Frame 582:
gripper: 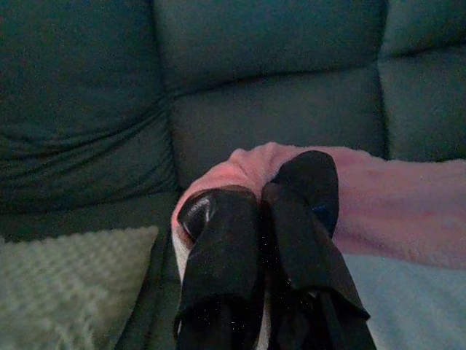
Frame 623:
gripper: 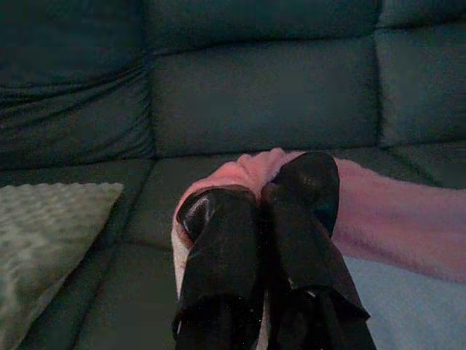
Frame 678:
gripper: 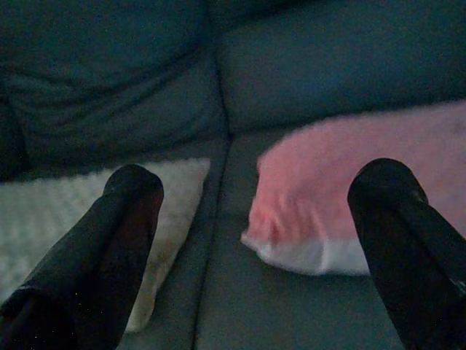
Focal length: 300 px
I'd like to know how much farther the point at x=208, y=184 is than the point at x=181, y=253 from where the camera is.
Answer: About 12.8 cm.
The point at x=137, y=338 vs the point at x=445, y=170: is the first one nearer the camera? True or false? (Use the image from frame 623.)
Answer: True.
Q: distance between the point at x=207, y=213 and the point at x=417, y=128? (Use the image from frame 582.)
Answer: About 76.6 cm.
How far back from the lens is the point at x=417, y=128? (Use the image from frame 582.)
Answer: About 69.8 cm.
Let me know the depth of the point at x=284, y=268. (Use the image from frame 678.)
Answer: About 28.7 cm.
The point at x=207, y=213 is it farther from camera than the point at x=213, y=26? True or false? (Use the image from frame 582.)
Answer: False.
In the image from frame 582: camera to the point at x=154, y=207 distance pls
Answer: About 67.9 cm.
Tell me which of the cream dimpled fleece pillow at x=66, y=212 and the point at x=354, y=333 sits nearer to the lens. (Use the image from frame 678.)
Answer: The point at x=354, y=333.
